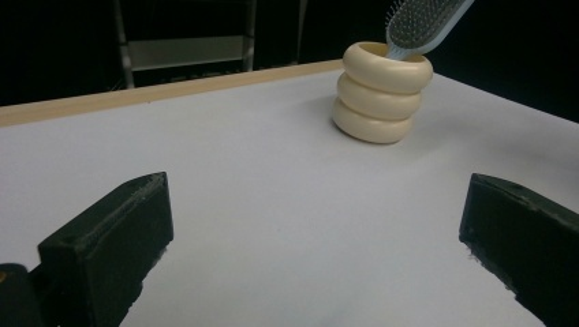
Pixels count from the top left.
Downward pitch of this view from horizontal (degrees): 36
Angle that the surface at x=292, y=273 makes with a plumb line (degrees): 90
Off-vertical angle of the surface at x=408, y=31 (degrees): 28
